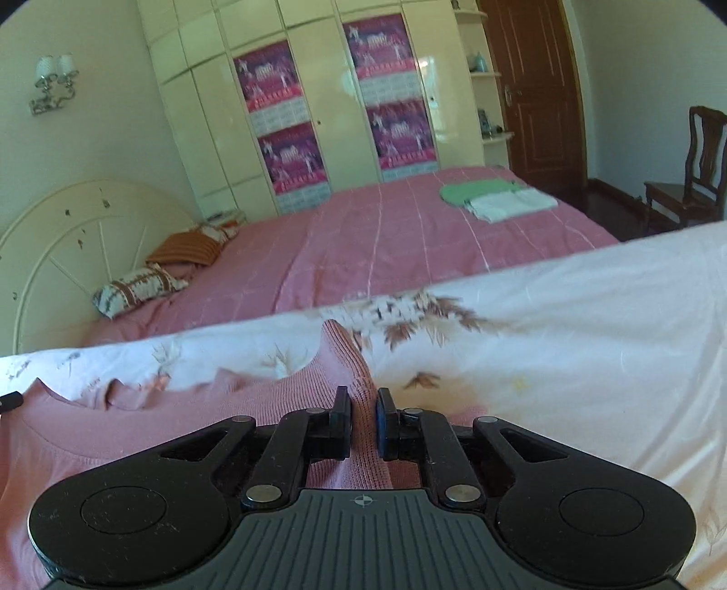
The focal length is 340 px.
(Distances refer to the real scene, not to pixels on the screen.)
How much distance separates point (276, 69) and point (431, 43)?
99.2cm

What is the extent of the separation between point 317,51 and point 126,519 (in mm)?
2333

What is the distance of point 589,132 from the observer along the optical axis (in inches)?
84.90

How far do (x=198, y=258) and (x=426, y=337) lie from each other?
148.7 centimetres

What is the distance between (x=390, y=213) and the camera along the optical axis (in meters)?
1.249

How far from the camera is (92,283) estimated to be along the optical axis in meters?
1.149

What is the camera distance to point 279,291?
1004 mm

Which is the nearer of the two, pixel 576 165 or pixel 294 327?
pixel 294 327

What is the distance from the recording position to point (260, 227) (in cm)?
173.7

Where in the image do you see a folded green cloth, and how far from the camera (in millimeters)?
[477, 189], 1201 millimeters

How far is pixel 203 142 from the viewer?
75.95 inches

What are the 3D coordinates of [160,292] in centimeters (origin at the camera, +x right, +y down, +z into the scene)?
(-82.8, -9.5, 120.8)

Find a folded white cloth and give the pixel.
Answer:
(510, 205)

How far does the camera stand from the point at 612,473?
2.11 inches

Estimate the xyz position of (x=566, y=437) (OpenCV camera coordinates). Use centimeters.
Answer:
(10.5, 6.3, 14.7)

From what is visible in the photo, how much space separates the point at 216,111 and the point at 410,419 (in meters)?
2.428

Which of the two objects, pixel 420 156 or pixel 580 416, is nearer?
pixel 580 416

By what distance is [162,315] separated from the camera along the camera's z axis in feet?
3.721

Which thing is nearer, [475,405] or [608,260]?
[475,405]
